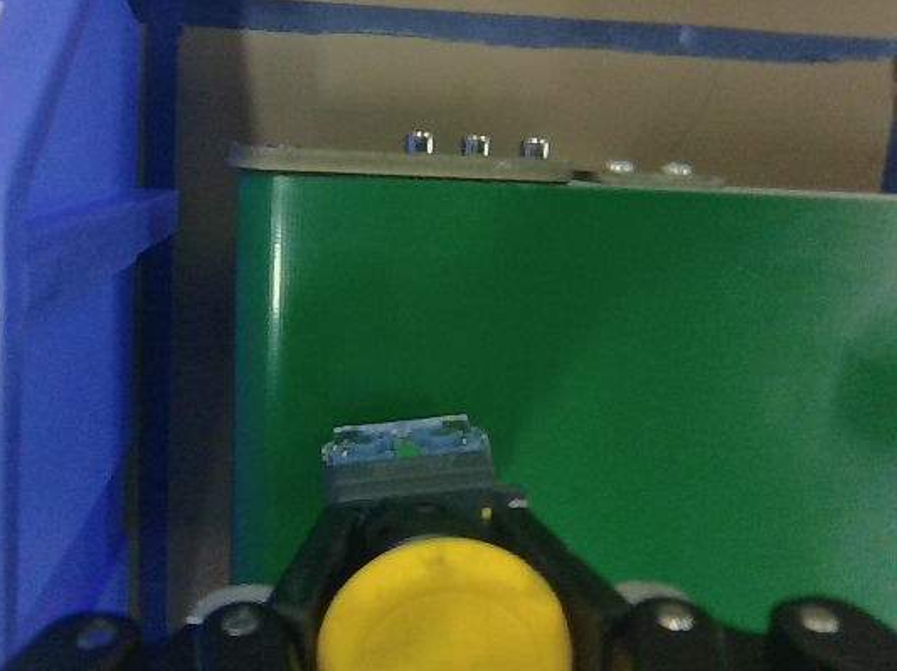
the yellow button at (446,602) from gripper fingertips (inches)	1.4
